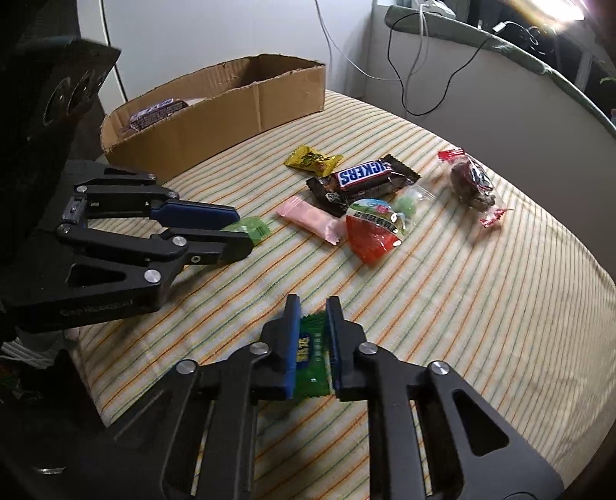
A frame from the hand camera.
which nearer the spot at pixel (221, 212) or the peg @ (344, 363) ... no peg in view
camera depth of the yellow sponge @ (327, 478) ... not in this picture
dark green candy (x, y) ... (310, 362)
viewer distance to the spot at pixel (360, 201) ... 15.9 cm
